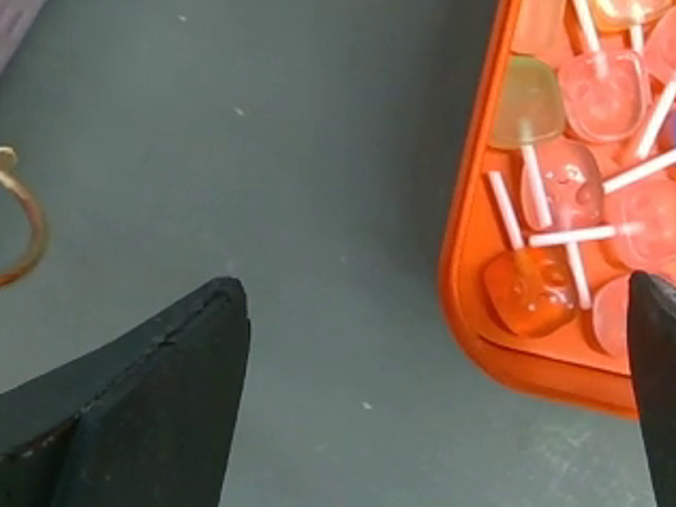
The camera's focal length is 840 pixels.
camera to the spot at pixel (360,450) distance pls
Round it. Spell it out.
Eight inches
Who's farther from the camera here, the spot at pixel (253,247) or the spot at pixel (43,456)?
The spot at pixel (253,247)
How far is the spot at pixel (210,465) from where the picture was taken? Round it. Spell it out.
Five inches
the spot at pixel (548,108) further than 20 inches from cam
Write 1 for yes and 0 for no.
0
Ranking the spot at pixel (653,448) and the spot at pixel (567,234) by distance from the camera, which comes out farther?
The spot at pixel (567,234)
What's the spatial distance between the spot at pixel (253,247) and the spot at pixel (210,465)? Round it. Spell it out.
Four inches
